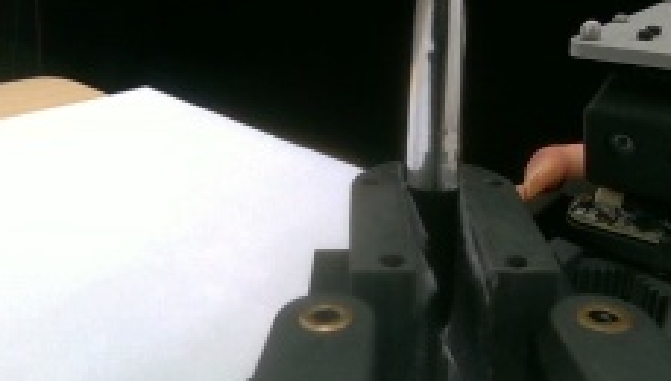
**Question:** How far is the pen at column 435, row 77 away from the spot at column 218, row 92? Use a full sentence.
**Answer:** From the pen at column 435, row 77 to the spot at column 218, row 92 it is 1.272 meters.

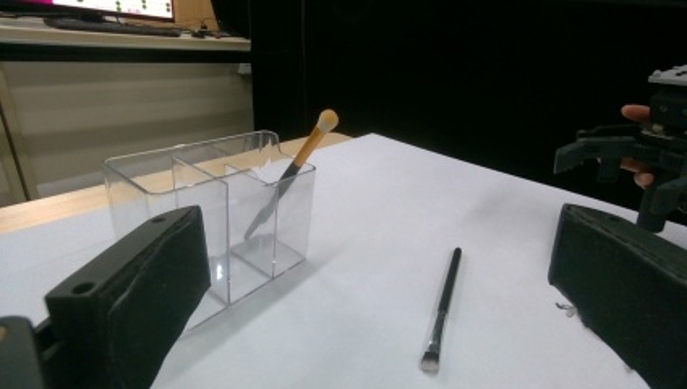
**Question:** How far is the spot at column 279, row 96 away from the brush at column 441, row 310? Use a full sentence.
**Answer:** From the spot at column 279, row 96 to the brush at column 441, row 310 it is 1.362 meters.

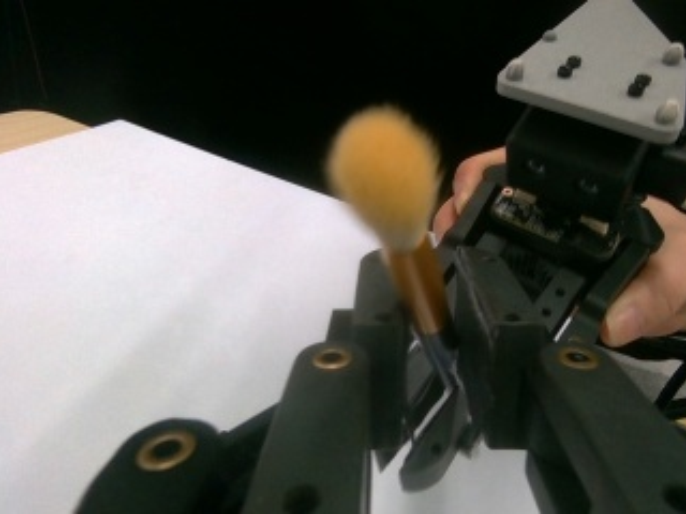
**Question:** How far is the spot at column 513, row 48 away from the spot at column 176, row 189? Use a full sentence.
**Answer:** From the spot at column 513, row 48 to the spot at column 176, row 189 it is 0.785 meters.

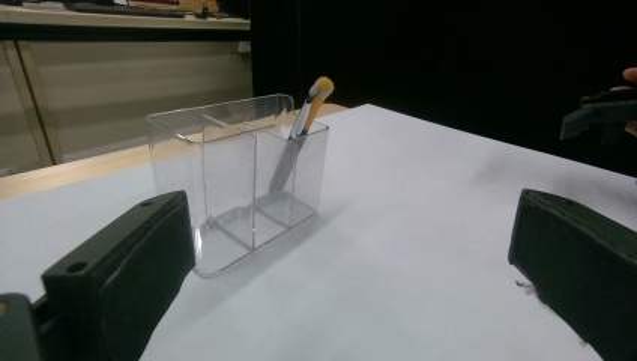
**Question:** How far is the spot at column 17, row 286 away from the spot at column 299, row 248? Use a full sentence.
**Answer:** From the spot at column 17, row 286 to the spot at column 299, row 248 it is 0.185 meters.

